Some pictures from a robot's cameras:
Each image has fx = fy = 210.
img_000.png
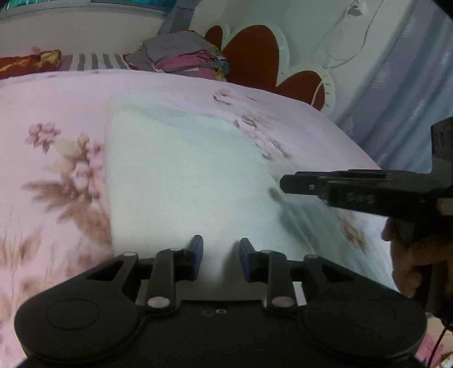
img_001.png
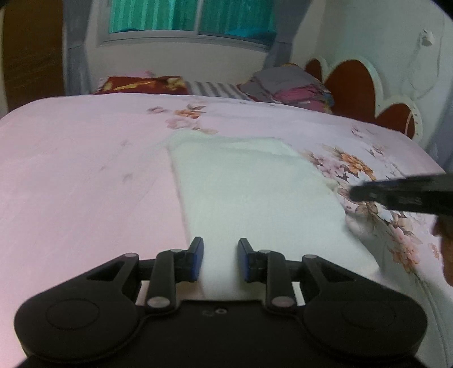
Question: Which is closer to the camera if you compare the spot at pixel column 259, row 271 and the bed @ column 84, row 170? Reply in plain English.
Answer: That's the spot at pixel column 259, row 271.

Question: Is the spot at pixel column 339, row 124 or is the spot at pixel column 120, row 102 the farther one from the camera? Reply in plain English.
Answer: The spot at pixel column 339, row 124 is the farther one.

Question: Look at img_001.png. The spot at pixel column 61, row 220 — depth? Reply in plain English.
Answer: 177 mm.

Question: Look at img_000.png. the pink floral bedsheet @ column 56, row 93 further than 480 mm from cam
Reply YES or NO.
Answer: NO

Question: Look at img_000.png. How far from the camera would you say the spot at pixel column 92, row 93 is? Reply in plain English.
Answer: 274 mm.

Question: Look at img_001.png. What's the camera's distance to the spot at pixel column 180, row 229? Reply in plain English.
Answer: 205 mm or so.

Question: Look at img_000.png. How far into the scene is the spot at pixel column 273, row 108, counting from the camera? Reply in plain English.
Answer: 584 mm from the camera.

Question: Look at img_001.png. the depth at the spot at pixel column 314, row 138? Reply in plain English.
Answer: Around 453 mm.

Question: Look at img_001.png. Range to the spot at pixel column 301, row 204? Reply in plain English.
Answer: The spot at pixel column 301, row 204 sits about 216 mm away.

